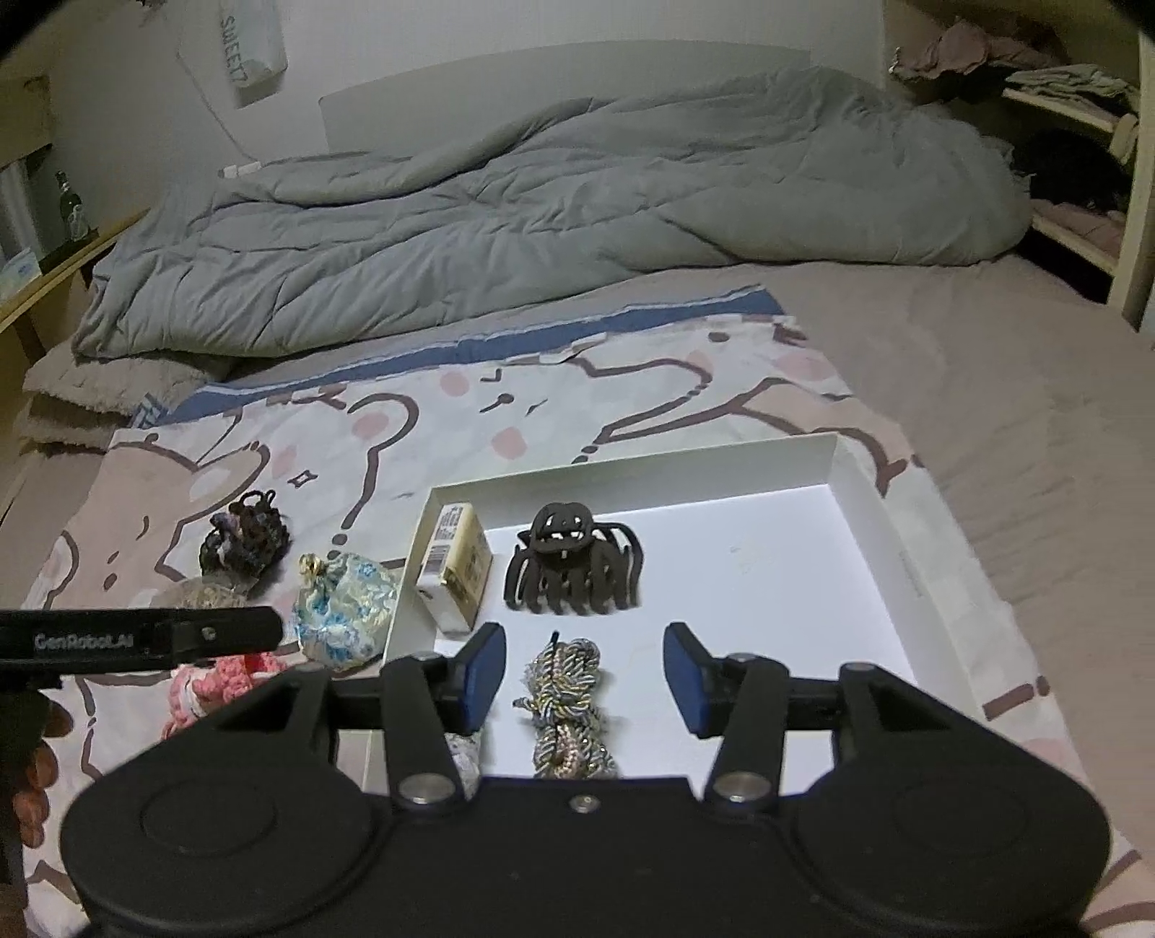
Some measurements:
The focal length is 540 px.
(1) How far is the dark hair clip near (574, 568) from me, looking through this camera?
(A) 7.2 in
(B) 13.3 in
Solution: B
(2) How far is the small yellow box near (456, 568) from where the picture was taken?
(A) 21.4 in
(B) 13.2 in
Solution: B
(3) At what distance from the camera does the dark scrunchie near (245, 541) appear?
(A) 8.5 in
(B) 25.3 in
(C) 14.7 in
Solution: C
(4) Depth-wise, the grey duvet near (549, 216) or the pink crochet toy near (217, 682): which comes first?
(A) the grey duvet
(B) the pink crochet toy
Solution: B
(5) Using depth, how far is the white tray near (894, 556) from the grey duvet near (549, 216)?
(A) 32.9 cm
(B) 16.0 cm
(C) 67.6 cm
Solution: C
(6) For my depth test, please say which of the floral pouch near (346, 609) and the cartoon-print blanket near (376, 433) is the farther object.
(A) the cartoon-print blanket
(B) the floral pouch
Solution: A
